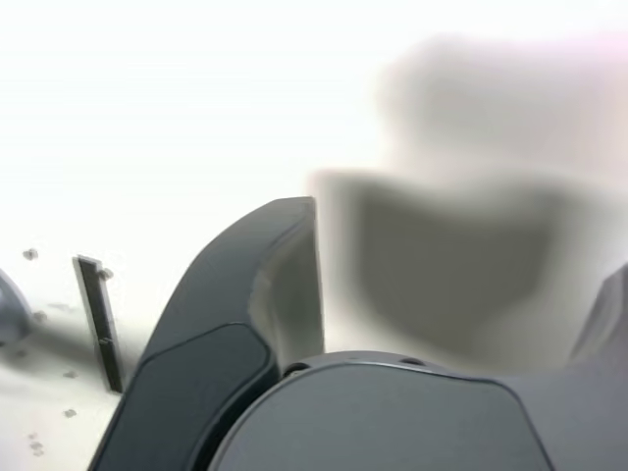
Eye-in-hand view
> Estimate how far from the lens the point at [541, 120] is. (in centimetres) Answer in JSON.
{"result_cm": 15.8}
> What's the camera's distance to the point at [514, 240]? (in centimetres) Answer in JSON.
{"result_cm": 18.5}
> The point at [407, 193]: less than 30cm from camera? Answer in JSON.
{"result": true}
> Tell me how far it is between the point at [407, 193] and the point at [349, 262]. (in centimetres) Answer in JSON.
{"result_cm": 5.2}
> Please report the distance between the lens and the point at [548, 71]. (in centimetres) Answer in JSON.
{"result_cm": 14.9}
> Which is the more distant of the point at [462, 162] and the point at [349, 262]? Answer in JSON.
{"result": "point at [349, 262]"}
